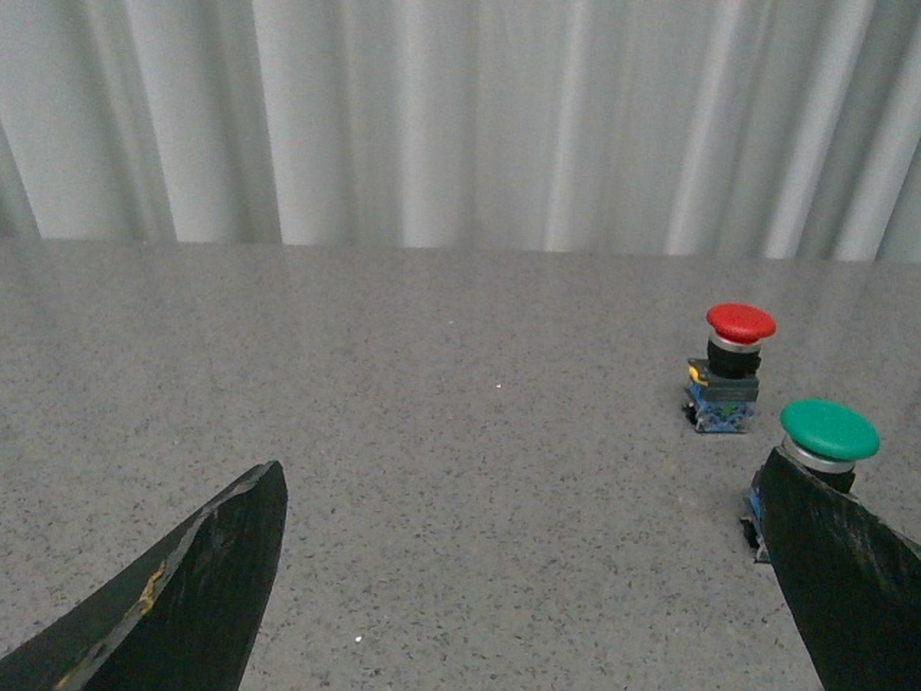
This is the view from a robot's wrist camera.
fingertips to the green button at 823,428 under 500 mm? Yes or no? yes
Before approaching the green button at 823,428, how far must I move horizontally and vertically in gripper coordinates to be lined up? right by 147 mm / down by 80 mm
